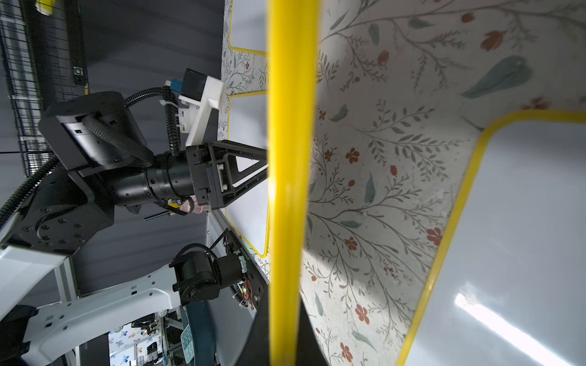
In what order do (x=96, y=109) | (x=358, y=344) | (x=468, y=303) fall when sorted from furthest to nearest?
(x=358, y=344) → (x=96, y=109) → (x=468, y=303)

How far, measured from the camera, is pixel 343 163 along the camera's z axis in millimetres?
245

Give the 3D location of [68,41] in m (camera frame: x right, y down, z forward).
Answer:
(-0.375, -0.224, 0.356)

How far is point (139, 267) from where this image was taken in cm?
66.2

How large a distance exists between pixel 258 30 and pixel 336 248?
0.38 m

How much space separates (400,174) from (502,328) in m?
0.12

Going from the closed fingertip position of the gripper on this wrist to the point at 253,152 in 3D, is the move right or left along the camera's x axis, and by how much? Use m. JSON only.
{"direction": "left", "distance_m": 0.036}

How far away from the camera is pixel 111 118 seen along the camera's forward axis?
195mm

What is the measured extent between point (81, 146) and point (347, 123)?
270mm

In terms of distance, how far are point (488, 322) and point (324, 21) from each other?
31.6 centimetres

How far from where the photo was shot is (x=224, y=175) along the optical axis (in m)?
0.22

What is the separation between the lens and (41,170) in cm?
21.2

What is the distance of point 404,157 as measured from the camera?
189 mm

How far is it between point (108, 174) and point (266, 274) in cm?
30.2

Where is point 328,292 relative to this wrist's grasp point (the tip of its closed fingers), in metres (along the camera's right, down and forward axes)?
(0.059, 0.090, 0.179)

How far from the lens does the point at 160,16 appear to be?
0.47 metres

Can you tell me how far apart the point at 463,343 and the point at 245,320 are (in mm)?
467

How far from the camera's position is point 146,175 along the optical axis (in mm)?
234

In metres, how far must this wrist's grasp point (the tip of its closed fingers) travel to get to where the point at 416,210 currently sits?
0.15

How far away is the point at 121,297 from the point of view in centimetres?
34.4

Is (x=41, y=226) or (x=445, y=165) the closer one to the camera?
(x=445, y=165)

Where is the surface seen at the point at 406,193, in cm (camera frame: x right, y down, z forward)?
(11.3, 1.2, 18.9)

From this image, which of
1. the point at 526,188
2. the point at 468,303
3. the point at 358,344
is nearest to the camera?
the point at 526,188

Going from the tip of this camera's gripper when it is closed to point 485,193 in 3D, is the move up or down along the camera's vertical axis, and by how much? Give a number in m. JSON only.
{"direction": "up", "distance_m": 0.041}

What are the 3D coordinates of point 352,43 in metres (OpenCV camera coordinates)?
(0.076, -0.140, 0.226)

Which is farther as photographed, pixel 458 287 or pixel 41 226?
pixel 41 226

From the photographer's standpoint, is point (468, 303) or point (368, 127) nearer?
point (468, 303)
